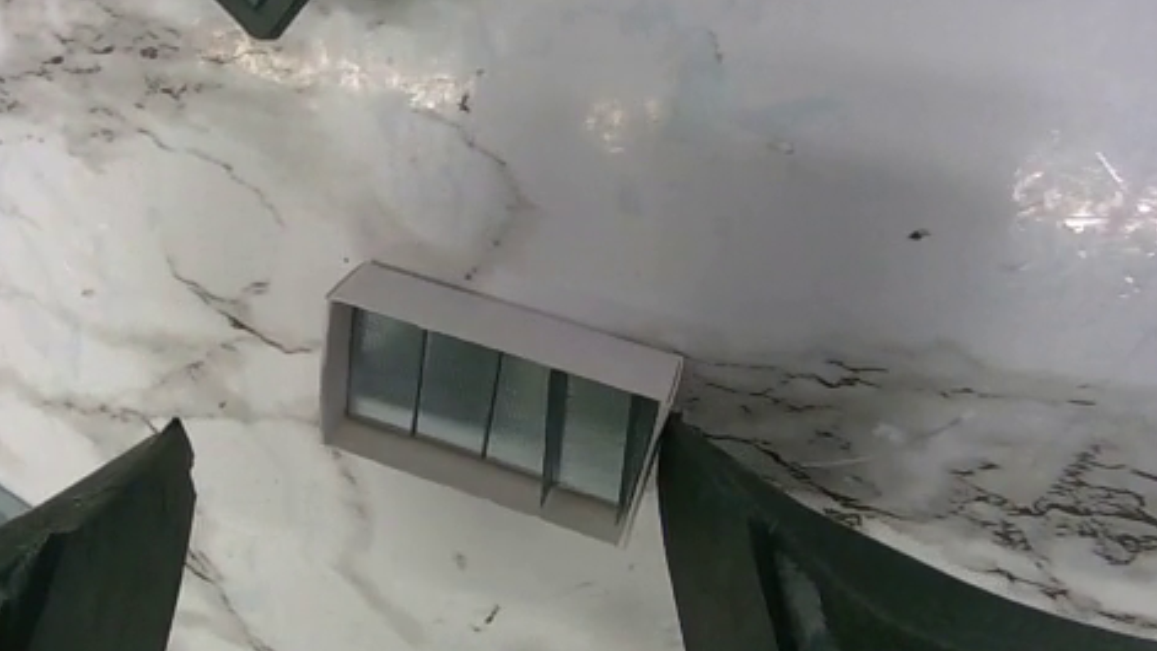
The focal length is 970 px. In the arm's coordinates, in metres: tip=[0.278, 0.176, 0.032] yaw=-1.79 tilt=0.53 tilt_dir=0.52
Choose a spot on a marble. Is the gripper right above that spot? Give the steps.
Marble: at (797, 60)
Where the gripper would land: (459, 403)
Offset right in the picture ≈ 0.045 m
Offset up in the picture ≈ 0.059 m
Picture right, in the arm's axes = (cos(yaw), sin(yaw)) = (cos(-1.79), sin(-1.79)) = (-0.217, -0.976)
Picture up, in the arm's axes = (-sin(yaw), cos(yaw)) = (0.976, -0.217)
Move = offset right × picture right + offset up × picture up = 0.045 × (-0.217, -0.976) + 0.059 × (0.976, -0.217) = (0.048, -0.057) m
New position = tip + move = (0.278, 0.176) + (0.048, -0.057) = (0.326, 0.119) m
Distance to move = √(0.048² + (-0.057)²) = 0.075 m
Lined up (within 0.02 m)? 0.075 ≥ 0.02, so no
